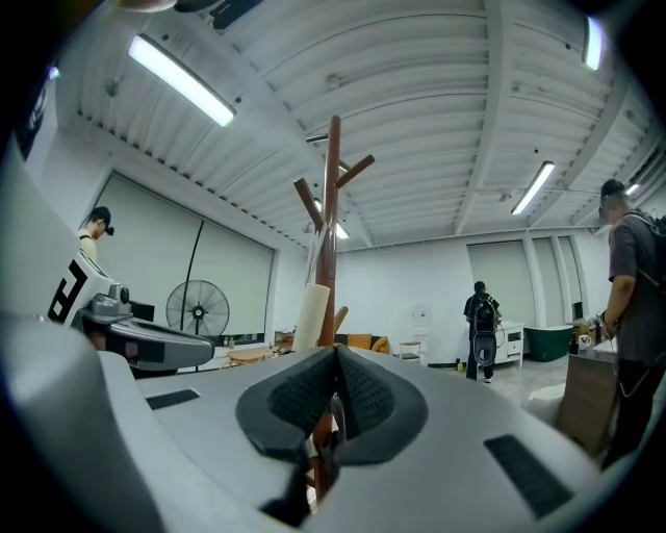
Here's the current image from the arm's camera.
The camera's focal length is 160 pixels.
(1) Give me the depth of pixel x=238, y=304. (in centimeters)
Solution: 392.3 cm
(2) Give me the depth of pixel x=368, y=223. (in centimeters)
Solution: 432.2 cm
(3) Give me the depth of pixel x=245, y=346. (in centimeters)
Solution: 381.4 cm
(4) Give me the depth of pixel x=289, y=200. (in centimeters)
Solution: 343.2 cm
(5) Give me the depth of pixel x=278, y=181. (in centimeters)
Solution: 284.8 cm
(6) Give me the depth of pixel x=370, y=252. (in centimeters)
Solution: 532.6 cm
